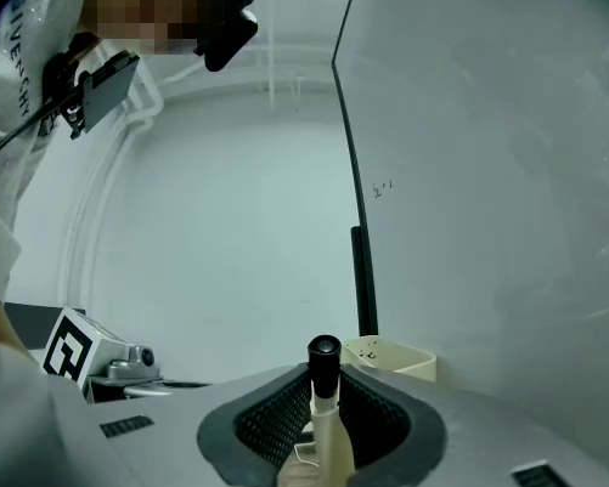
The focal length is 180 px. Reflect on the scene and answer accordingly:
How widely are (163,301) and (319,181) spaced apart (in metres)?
1.73

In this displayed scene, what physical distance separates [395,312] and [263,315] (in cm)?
128.6

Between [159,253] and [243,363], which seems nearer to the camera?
[243,363]

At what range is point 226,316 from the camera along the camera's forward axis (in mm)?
1292

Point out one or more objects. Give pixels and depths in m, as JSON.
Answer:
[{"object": "whiteboard marker", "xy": [326, 417], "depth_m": 0.092}]

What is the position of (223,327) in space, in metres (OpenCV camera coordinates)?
(-0.637, 0.624, 1.264)

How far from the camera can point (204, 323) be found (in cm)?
126.4

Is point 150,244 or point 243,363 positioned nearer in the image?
point 243,363

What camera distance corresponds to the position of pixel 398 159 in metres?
0.19

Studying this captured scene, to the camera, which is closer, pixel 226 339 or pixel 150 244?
pixel 226 339

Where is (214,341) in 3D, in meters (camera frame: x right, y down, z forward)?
(-0.709, 0.734, 1.224)

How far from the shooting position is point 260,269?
142.1 centimetres

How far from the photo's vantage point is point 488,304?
0.263ft

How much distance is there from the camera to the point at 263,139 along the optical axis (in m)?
1.85

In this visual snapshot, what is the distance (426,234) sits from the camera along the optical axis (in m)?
0.15

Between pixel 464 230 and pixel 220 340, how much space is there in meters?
1.55

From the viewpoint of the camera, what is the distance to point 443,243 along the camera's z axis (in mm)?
125

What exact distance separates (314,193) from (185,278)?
1321 mm
